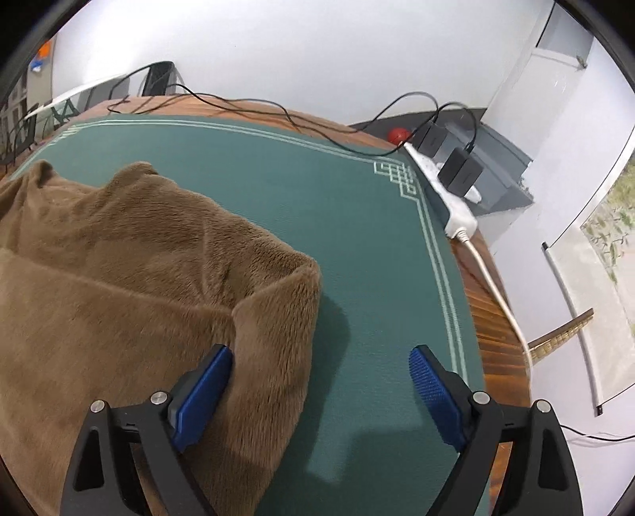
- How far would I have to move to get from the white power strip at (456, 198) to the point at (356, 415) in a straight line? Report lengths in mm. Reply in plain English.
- 341 mm
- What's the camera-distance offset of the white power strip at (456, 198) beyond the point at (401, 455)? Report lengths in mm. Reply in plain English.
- About 197 mm.
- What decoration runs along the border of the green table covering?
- It has thin pale lines with a geometric, interlocking design at the corner.
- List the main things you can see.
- Brown cloth, green table covering, power strip, black plugs, cables, gripper fingers, wall hanging
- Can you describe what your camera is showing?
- My gripper's two fingers are over a green-covered table with a brown fuzzy cloth on it, and a power strip with plugs and cables lies near the far edge.
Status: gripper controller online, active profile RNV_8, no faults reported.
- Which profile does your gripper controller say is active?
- RNV_8
